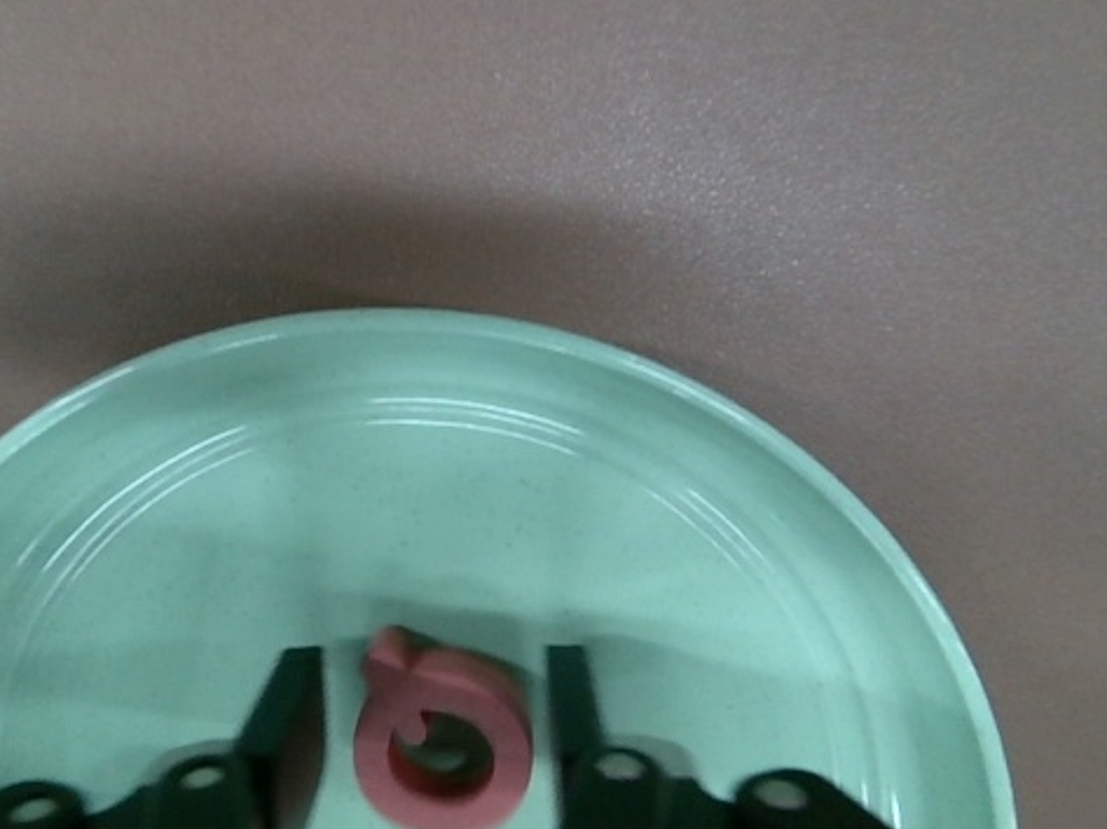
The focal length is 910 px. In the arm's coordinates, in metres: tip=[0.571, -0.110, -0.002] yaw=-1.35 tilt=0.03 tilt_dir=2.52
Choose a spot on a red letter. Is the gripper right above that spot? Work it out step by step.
Red letter: pixel (380, 755)
Going straight down, the gripper lands at: (432, 694)
Error right in the image: about -0.007 m
Error up in the image: about -0.001 m
Image right, in the arm's axes = (cos(yaw), sin(yaw)) = (cos(-1.35), sin(-1.35)) = (0.219, -0.976)
Image up, in the arm's axes = (-sin(yaw), cos(yaw)) = (0.976, 0.219)
Move = error right * image right + error up * image up = -0.007 * (0.219, -0.976) + (-0.001) * (0.976, 0.219) = (-0.003, 0.007) m
Target = tip + move = (0.571, -0.110) + (-0.003, 0.007) = (0.568, -0.103) m
Distance to move = sqrt((-0.003)^2 + 0.007^2) = 0.008 m
Lined up (within 0.02 m)? 0.008 < 0.02, so yes
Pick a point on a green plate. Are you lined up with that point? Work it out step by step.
Green plate: pixel (443, 432)
Going straight down, the gripper lands at: (432, 694)
Error right in the image: about 0.003 m
Error up in the image: about 0.049 m
Image right, in the arm's axes = (cos(yaw), sin(yaw)) = (cos(-1.35), sin(-1.35)) = (0.219, -0.976)
Image up, in the arm's axes = (-sin(yaw), cos(yaw)) = (0.976, 0.219)
Move = error right * image right + error up * image up = 0.003 * (0.219, -0.976) + 0.049 * (0.976, 0.219) = (0.048, 0.008) m
Target = tip + move = (0.571, -0.110) + (0.048, 0.008) = (0.619, -0.102) m
Distance to move = sqrt(0.048^2 + 0.008^2) = 0.049 m
Lined up (within 0.02 m)? 0.049 >= 0.02, so no
